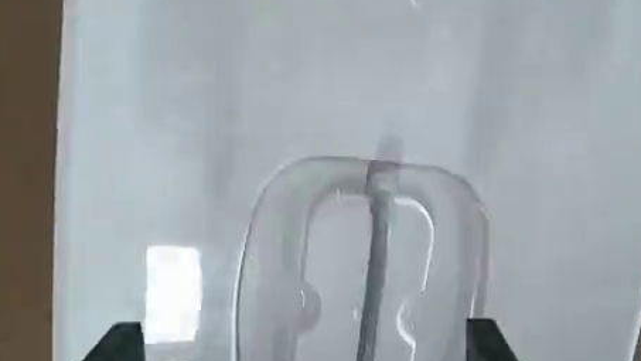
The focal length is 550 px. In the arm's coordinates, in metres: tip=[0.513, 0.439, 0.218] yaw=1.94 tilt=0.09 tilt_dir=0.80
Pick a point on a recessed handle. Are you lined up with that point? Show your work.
Recessed handle: pixel (370, 305)
Where the gripper would land: (312, 247)
Error right in the picture ≈ 0.022 m
Error up in the picture ≈ -0.026 m
Picture right, in the arm's axes = (cos(yaw), sin(yaw)) = (cos(1.94), sin(1.94)) = (-0.361, 0.933)
Picture up, in the arm's axes = (-sin(yaw), cos(yaw)) = (-0.933, -0.361)
Move = error right * picture right + error up * picture up = 0.022 * (-0.361, 0.933) + (-0.026) * (-0.933, -0.361) = (0.016, 0.030) m
Target = tip + move = (0.513, 0.439) + (0.016, 0.030) = (0.529, 0.469) m
Length of the move = sqrt(0.016^2 + 0.030^2) = 0.034 m
Lined up (within 0.02 m)? 0.034 >= 0.02, so no
